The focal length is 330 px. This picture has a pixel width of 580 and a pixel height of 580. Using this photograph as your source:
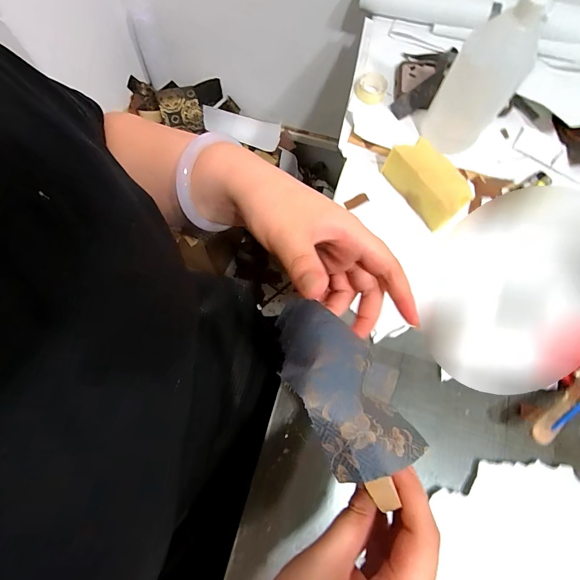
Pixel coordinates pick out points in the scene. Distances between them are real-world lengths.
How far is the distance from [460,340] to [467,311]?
0.035m

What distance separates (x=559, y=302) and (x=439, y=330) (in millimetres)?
160

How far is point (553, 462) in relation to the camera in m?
0.341

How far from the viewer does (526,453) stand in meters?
0.344

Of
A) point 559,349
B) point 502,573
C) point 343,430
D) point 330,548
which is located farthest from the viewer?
point 559,349

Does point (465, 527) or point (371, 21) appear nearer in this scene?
point (465, 527)

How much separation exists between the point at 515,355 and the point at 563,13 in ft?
1.664

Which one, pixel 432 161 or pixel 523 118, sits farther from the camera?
pixel 523 118

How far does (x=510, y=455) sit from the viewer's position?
1.127ft

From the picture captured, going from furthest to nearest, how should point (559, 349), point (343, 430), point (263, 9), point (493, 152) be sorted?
point (263, 9)
point (493, 152)
point (559, 349)
point (343, 430)

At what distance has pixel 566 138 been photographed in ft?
1.533

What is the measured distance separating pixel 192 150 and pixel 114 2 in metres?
0.654

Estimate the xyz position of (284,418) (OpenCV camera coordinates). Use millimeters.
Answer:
(-6, 136, 348)

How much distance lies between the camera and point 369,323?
0.251 metres

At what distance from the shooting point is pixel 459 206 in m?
0.392

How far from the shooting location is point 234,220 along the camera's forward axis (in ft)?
0.939

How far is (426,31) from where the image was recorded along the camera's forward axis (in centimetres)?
52.4

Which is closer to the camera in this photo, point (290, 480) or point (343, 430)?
point (343, 430)

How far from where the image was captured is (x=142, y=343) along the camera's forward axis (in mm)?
232

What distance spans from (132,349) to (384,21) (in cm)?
63.8

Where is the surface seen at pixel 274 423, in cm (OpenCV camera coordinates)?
(-1.7, 14.1, 34.8)

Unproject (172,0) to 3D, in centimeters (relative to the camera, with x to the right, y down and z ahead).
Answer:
(-21.0, -52.1, 59.3)

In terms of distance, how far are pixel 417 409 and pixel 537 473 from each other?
13.1cm
